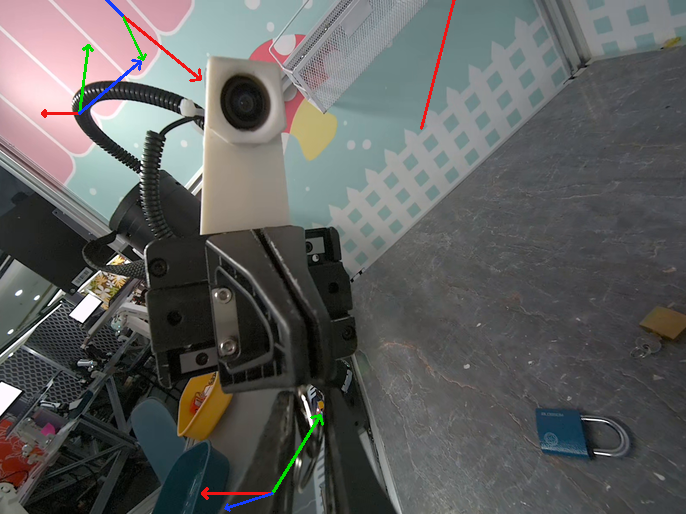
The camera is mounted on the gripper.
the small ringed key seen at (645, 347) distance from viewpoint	31 cm.
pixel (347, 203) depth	73 cm.
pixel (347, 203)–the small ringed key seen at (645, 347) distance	54 cm.
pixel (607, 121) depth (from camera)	51 cm.
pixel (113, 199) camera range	61 cm.
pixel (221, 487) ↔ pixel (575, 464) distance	57 cm.
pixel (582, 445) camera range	28 cm.
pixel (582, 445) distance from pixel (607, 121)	48 cm.
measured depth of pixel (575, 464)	29 cm.
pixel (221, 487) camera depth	55 cm.
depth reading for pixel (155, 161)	15 cm.
